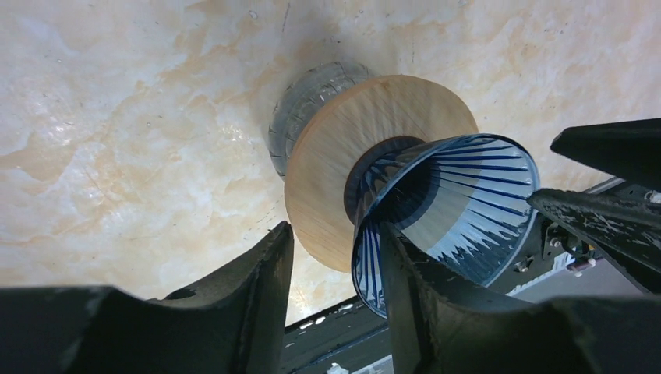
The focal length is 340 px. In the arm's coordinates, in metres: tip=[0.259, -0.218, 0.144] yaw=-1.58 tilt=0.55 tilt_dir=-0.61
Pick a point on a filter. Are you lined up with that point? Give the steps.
Filter: at (448, 187)
Spot straight below the gripper: (317, 201)
Gap right in the image ~ 0.072 m
Gap up in the image ~ 0.003 m
Image right, in the arm's axes = (cos(yaw), sin(yaw)) = (cos(-1.58), sin(-1.58)) = (-0.009, -1.000)
Image up, in the arm's axes = (-sin(yaw), cos(yaw)) = (1.000, -0.009)
Move = gap right * image right + gap up * image up = 0.072 * (-0.009, -1.000) + 0.003 * (1.000, -0.009) = (0.002, -0.072) m
Target = tip + move = (0.259, -0.218) + (0.002, -0.072) = (0.261, -0.290) m
Length of the move = sqrt(0.002**2 + (-0.072)**2) = 0.072 m
Lined up (within 0.02 m)? 0.072 >= 0.02, so no
